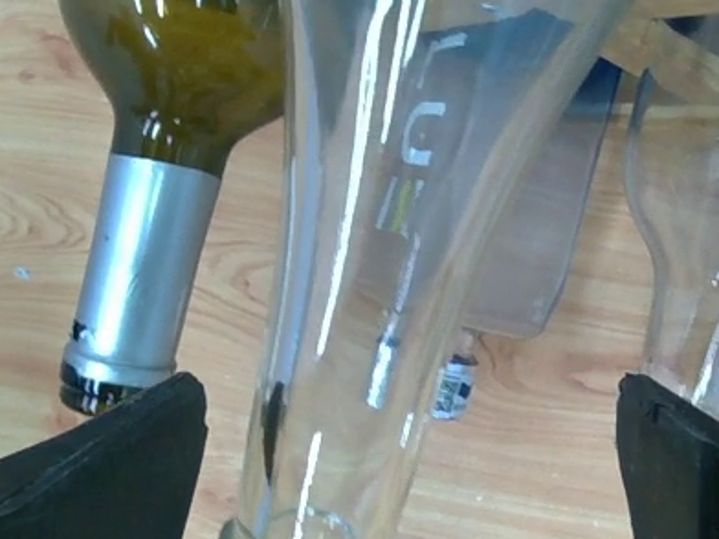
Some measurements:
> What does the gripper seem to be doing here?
It seems to be reaching for the tall clear glass.
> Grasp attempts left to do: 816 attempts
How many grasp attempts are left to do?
There are 816 grasp attempts left to do.
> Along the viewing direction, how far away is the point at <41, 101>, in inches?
Around 15.6 inches
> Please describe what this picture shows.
A tall clear glass stands out in front of a green bottle with a silver-wrapped neck, a small vial and other clear items on a wood-grain surface, with dark gripper fingers at the lower edges.
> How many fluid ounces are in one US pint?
16 fluid ounces
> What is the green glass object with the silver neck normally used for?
Holding wine
